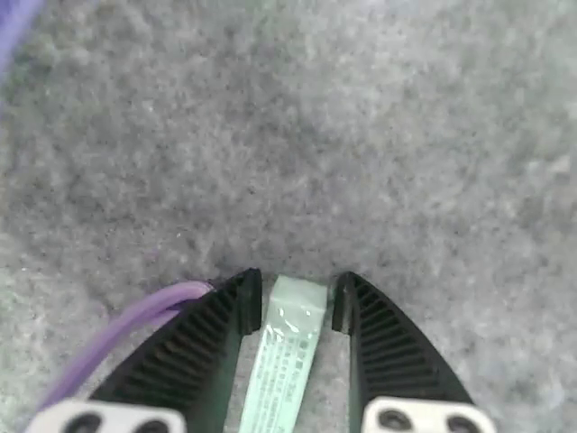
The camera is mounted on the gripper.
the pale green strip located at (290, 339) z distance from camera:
11.4 cm.
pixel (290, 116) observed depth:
10.9 cm.
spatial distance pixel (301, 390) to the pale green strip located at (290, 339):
1.6 cm.
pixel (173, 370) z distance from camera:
8.7 cm.
